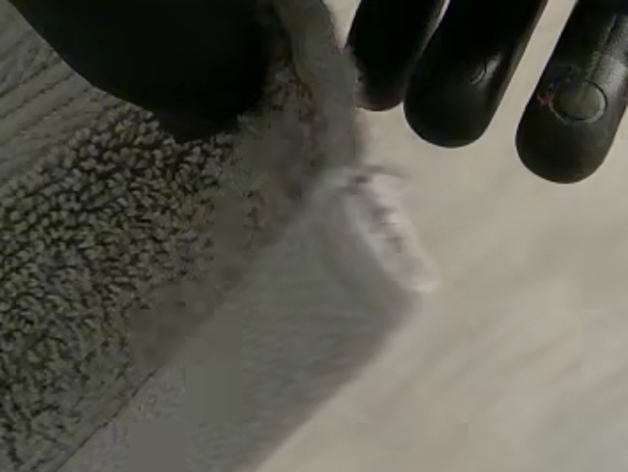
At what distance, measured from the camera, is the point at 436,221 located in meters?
0.553

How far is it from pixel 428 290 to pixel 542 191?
0.411ft

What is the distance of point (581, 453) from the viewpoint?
0.554 meters

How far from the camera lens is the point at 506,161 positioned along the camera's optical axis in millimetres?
553

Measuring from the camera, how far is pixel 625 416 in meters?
0.555

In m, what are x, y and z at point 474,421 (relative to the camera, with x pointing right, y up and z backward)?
(0.126, -0.143, -0.552)

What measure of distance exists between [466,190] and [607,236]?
121mm

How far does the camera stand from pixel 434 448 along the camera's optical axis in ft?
1.813

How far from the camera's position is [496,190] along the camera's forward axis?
1.820 feet

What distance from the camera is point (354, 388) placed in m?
0.553

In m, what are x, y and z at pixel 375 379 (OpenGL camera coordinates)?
(0.049, -0.110, -0.552)

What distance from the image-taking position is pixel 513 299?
555 millimetres

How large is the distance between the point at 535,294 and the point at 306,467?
0.727 ft

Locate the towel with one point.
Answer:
(4, 329)

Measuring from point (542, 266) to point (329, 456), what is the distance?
0.728 ft
